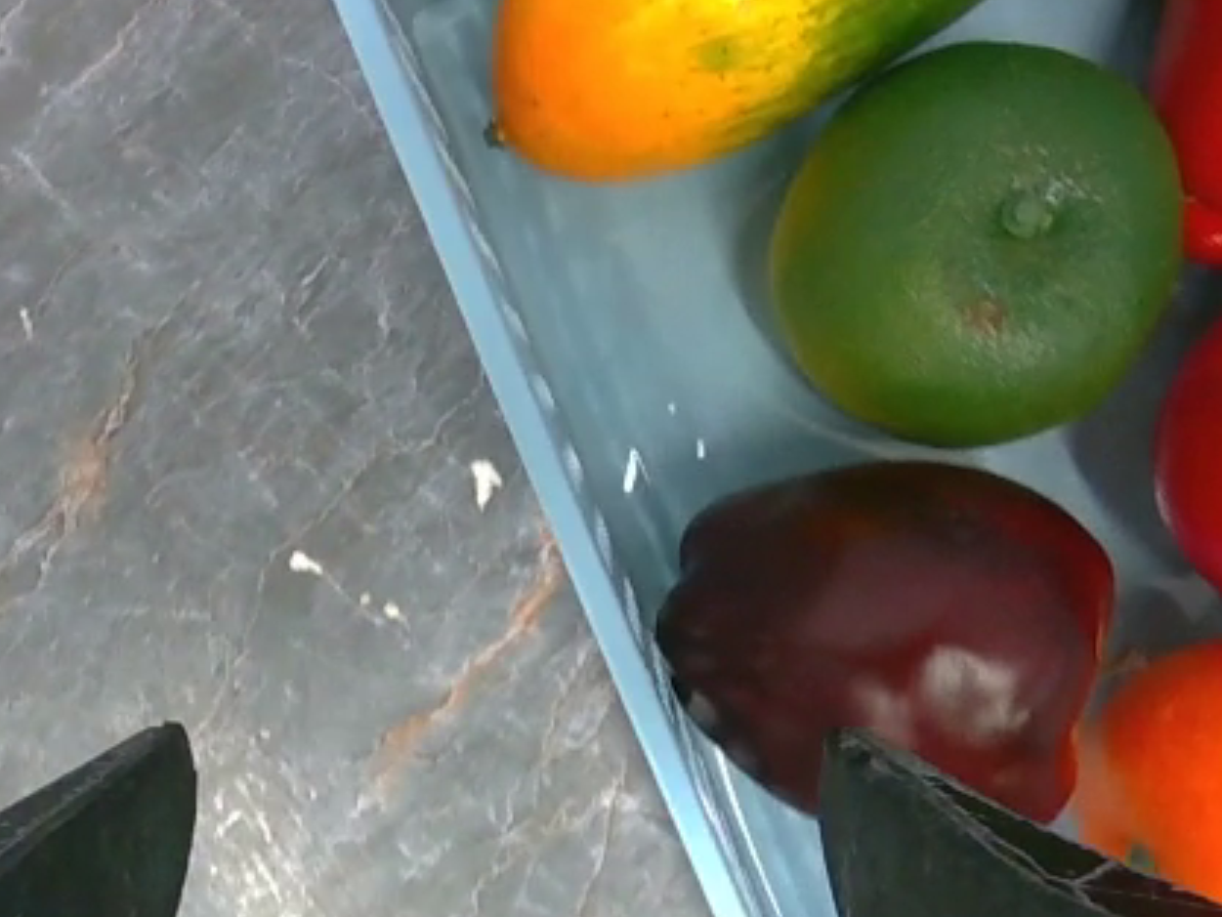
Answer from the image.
- Planning a pinch grasp on the green fruit: how wide is it? [centimetres]
= 7.2
- What distance separates the light-blue basket from the camera? [centimetres]
= 26.2
- Distance between the green fruit at (983, 235) and the orange-yellow mango at (737, 7) please
[centimetres]
= 5.9
- Looking at this photo, what's the depth of the orange-yellow mango? [centimetres]
= 19.5
